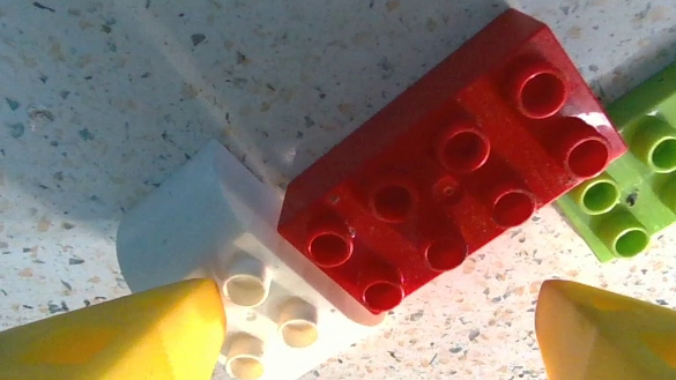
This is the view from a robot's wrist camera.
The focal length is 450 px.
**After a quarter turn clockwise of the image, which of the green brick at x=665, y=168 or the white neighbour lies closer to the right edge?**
The green brick

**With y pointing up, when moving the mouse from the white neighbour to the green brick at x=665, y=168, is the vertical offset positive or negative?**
Positive

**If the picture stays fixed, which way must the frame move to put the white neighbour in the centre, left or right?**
Left

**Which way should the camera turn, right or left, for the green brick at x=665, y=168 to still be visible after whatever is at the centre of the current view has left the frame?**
Right

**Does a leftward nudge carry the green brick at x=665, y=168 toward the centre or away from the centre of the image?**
Toward the centre

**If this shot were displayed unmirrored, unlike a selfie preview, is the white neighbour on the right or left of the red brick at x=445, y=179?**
Left

